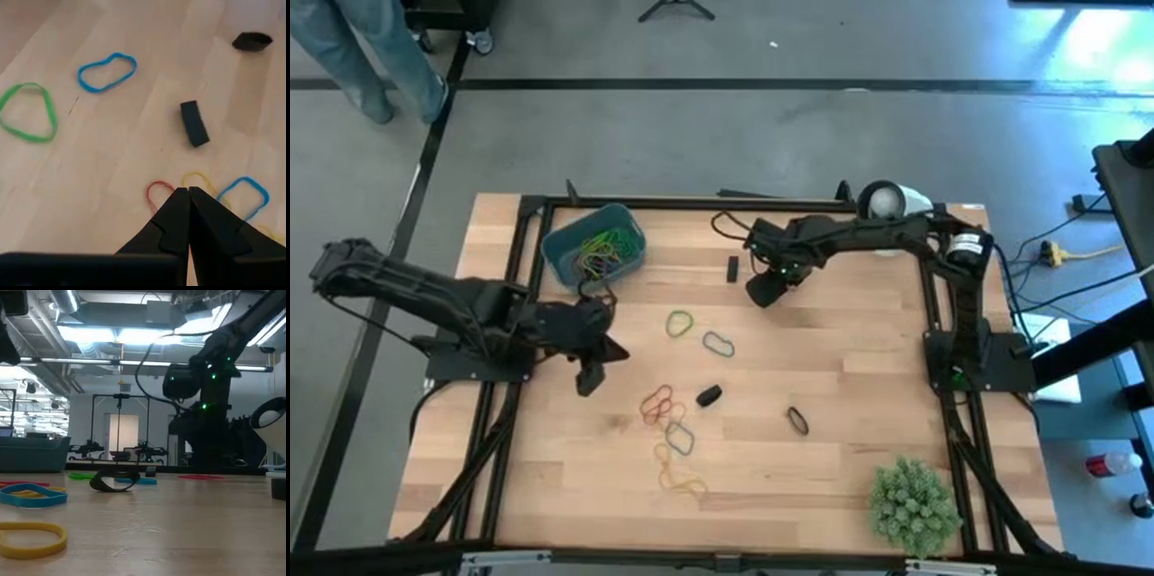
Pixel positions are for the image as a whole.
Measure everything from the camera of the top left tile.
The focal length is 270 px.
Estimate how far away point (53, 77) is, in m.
0.277
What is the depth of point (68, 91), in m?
0.277
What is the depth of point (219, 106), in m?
0.336
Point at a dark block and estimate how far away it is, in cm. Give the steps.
Position in the image: (193, 124)
Edges: (186, 102), (201, 144)
Span in pixels = √((201 − 186)² + (144 − 102)²) = 45 px
Actual span ≈ 5.1 cm
Distance from the camera = focal length × actual span ÷ span in pixels = 270 × 5.1 ÷ 45 = 30.6 cm
